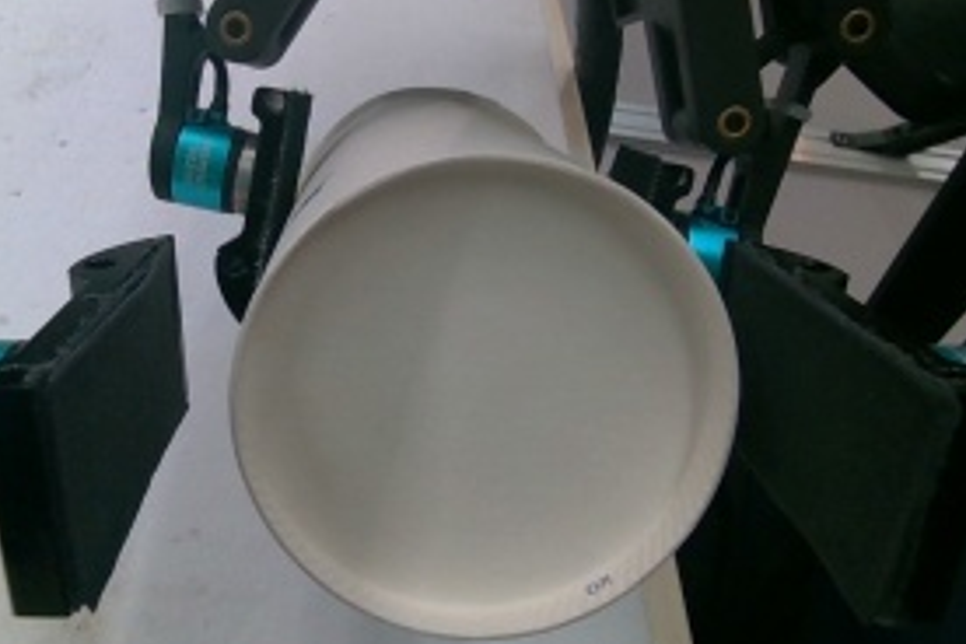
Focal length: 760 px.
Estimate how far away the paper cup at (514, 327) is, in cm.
7.6
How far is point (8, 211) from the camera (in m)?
0.265
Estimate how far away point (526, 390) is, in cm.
7.4
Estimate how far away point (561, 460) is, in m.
0.075
